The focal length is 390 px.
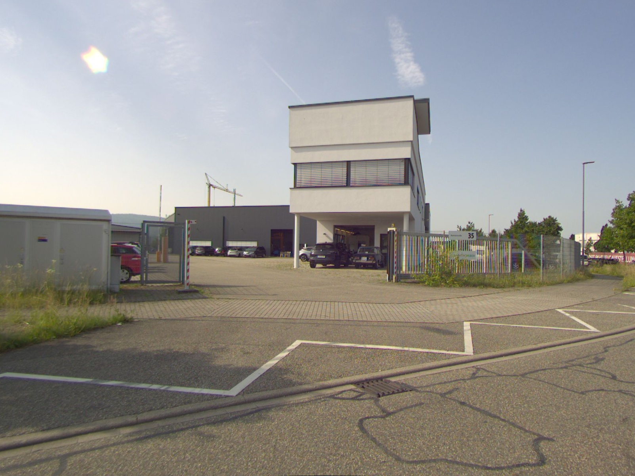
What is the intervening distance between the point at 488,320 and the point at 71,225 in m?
10.4

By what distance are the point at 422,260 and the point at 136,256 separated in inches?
453

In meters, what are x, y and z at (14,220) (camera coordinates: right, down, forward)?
(-7.49, -0.42, 9.87)

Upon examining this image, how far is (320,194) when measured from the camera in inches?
963

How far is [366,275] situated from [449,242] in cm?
410

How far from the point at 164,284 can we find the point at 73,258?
239cm

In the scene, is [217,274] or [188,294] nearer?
[188,294]

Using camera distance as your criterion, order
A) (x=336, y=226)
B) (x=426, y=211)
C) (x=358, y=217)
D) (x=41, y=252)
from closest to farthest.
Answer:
(x=41, y=252)
(x=358, y=217)
(x=336, y=226)
(x=426, y=211)

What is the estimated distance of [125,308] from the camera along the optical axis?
8.44m

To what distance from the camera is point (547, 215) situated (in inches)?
1722

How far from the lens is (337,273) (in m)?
18.5

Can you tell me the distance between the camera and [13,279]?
978 centimetres

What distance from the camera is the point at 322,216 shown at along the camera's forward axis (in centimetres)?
3053

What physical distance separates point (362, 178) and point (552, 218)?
1235 inches

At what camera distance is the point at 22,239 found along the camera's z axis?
994 centimetres

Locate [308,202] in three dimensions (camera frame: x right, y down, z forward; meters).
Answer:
(-0.58, -2.13, 24.71)

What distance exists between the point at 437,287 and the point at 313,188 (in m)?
13.0

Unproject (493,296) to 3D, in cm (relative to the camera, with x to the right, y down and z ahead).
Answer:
(525, 167, 1154)

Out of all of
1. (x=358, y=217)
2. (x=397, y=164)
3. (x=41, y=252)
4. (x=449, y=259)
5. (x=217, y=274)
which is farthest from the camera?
(x=358, y=217)

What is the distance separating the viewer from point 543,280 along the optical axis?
1641 centimetres

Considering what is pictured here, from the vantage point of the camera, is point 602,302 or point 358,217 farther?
point 358,217

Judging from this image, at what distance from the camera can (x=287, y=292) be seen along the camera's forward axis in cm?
1179

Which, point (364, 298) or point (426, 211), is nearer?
point (364, 298)
